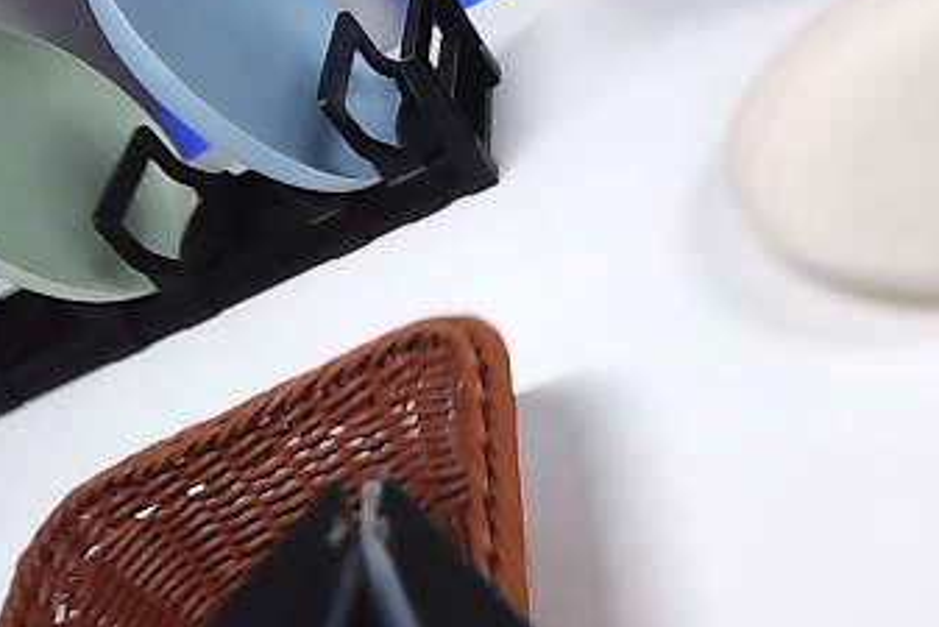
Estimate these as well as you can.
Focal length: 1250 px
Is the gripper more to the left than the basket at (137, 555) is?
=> No
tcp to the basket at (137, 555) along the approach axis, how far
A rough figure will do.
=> 27 centimeters
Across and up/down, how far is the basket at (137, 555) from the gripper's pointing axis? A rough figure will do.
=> Left by 8 centimeters, down by 18 centimeters
